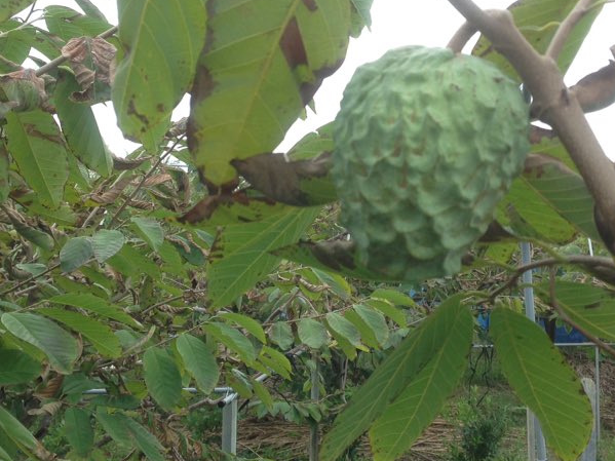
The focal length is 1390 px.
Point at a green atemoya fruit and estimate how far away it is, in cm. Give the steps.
Position in the image: (424, 158)
Edges: (389, 278), (456, 54)
Size in pixels = √((456 − 389)² + (278 − 54)²) = 234 px
Physical size ≈ 10.3 cm
Distance from the camera = focal length × physical size / size in pixels = 1390 × 10.3 / 234 = 61.2 cm
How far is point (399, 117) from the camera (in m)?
0.617
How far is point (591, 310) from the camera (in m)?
0.784
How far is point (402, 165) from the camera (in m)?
0.612
